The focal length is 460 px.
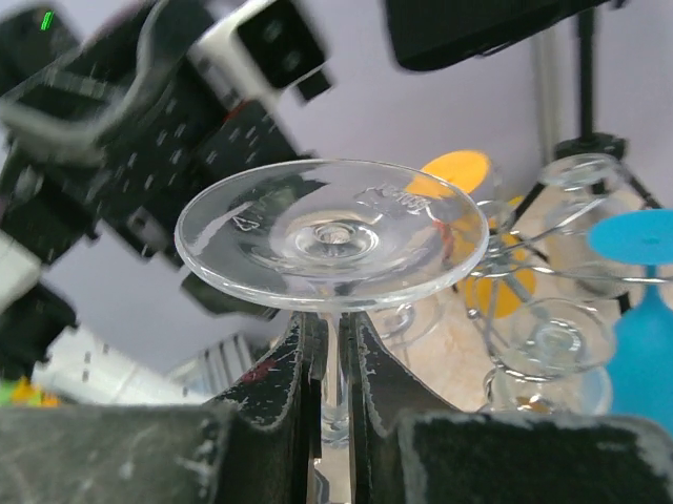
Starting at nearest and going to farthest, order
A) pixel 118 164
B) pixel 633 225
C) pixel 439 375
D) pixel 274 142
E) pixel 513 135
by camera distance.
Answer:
pixel 118 164
pixel 274 142
pixel 633 225
pixel 439 375
pixel 513 135

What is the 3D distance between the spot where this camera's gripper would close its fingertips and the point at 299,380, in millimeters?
63

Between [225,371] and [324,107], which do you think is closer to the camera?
[324,107]

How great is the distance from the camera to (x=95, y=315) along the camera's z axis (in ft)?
2.453

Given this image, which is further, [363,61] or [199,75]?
[363,61]

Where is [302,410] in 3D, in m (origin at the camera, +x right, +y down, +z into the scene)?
(-0.005, 0.025, 0.073)

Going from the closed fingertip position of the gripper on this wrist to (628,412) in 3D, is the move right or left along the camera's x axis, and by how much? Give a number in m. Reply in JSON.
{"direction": "right", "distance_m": 0.210}

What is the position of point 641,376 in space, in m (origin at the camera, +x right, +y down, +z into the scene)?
(0.211, 0.086, 0.305)

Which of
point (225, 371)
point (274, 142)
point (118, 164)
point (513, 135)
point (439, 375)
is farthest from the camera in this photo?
point (513, 135)

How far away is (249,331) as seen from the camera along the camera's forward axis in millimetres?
876

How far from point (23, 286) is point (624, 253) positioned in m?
0.458

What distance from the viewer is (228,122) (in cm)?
22.2

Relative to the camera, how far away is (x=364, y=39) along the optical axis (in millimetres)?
701

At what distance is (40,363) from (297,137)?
467 millimetres

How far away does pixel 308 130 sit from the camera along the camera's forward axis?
0.735 metres

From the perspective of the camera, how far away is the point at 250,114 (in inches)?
8.96

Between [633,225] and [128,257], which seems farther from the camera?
[128,257]

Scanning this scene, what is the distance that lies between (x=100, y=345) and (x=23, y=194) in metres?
0.262

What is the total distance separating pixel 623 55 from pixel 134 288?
867 millimetres

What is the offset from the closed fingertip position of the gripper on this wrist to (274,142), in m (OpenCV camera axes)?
(-0.032, -0.079, 0.091)

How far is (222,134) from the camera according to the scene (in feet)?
0.730

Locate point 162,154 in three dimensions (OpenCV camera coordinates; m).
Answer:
(-0.079, -0.044, 0.208)

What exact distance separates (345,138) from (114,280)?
442mm

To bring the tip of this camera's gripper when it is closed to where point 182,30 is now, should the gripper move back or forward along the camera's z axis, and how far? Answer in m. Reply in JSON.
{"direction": "forward", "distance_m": 0.044}

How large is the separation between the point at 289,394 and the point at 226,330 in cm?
81.3

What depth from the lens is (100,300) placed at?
741mm

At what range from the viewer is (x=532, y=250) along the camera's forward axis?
351mm
